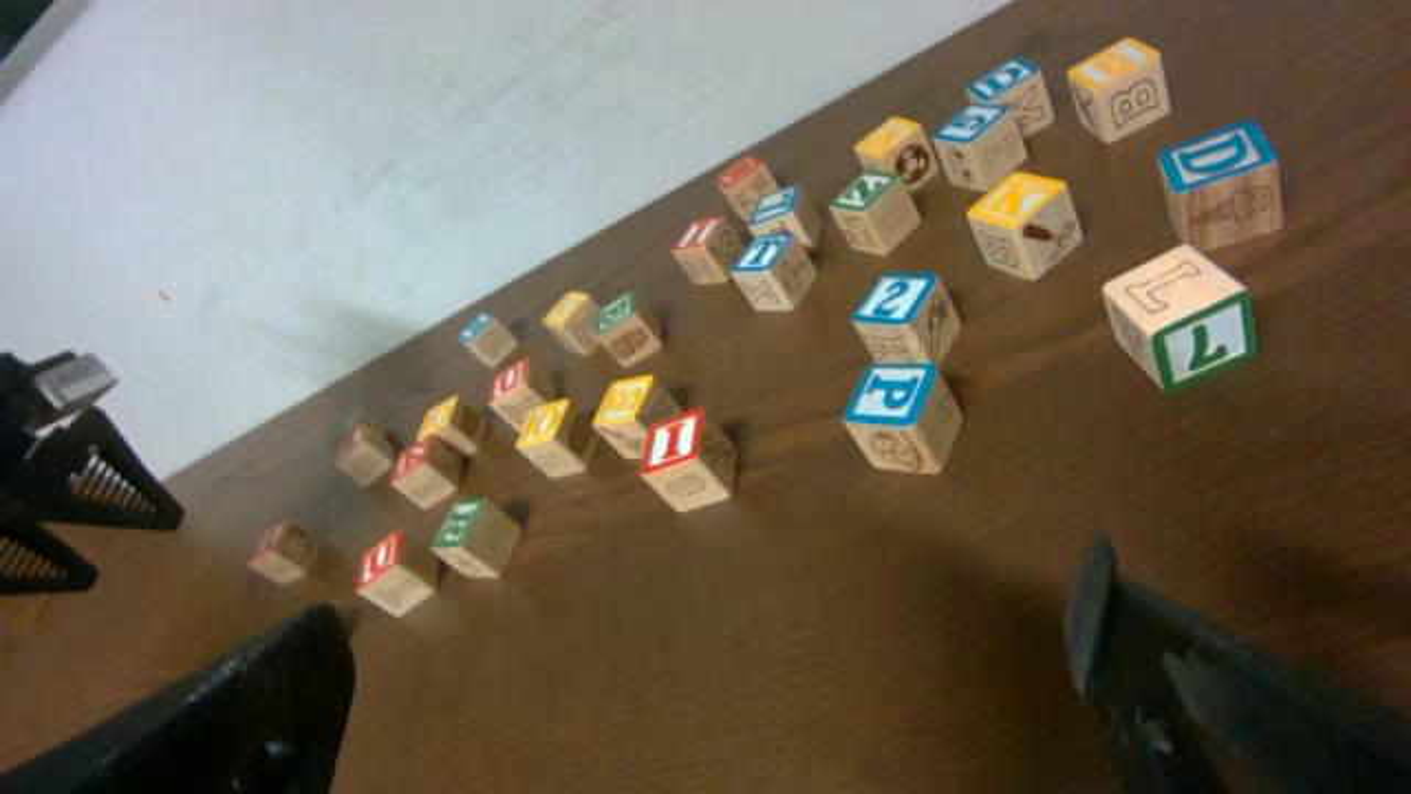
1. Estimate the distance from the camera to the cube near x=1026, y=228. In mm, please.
292
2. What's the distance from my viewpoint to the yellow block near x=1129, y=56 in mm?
324
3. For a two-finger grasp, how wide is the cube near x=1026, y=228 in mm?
42
